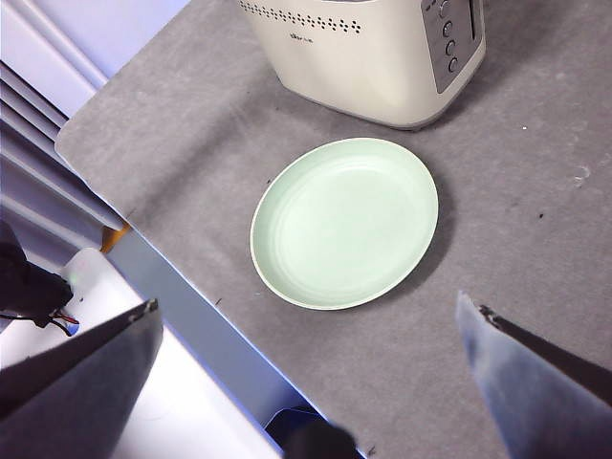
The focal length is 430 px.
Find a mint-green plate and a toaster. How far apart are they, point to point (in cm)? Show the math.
Mint-green plate: at (342, 227), depth ≈ 45.2 cm
Toaster: at (387, 62), depth ≈ 39.7 cm
Offset across the image ≈ 15.6 cm
Depth offset = 45.2 - 39.7 = 5.5 cm
Straight-line distance = √(offset across the image² + depth offset²) = √(15.6² + 5.5²) = 16.5 cm
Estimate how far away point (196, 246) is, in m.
0.523
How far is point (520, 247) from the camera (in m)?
0.373
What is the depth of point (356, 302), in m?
0.381
